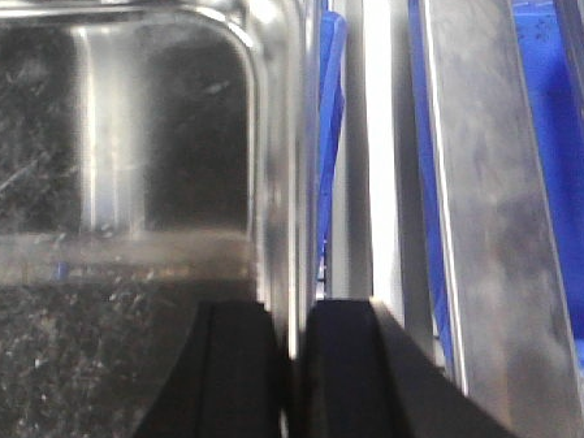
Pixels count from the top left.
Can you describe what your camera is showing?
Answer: A close view of a scuffed, shiny metal surface with a raised rounded rim on the left, metal strips and bright blue areas on the right, and your dark gripper fingers at the bottom.
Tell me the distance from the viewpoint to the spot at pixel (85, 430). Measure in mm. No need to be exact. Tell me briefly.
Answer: 176 millimeters, roughly.
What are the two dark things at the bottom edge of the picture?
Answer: Your gripper's fingers
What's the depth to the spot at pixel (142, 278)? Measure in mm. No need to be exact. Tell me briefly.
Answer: Somewhere near 181 millimeters.
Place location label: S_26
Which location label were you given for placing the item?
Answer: The location label is S_26.
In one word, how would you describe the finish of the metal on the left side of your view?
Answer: Scuffed
